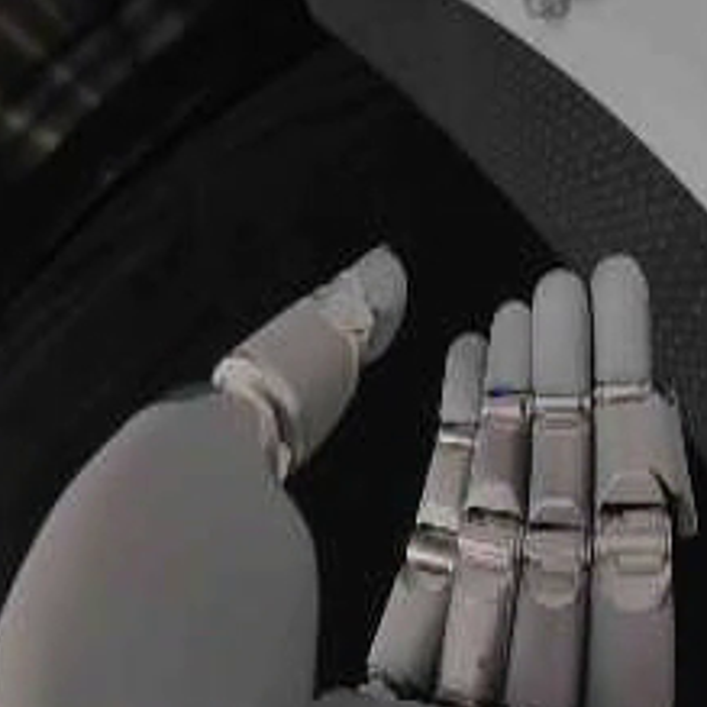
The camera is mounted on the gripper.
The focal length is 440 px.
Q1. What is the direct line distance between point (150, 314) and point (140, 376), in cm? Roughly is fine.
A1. Approximately 16 cm

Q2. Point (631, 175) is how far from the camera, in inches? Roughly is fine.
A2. Approximately 9 in

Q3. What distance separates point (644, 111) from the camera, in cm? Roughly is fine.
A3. Approximately 20 cm

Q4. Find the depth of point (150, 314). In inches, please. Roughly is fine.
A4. Approximately 43 in

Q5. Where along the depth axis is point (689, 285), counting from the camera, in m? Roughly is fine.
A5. Approximately 0.22 m

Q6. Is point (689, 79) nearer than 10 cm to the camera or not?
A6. No

